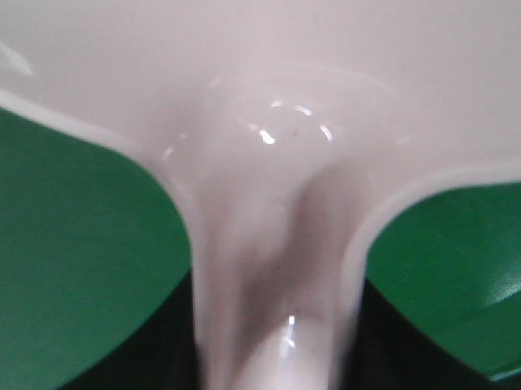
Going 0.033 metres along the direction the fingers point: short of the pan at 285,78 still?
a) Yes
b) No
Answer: b) No
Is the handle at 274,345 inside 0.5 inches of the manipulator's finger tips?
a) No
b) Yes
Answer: a) No
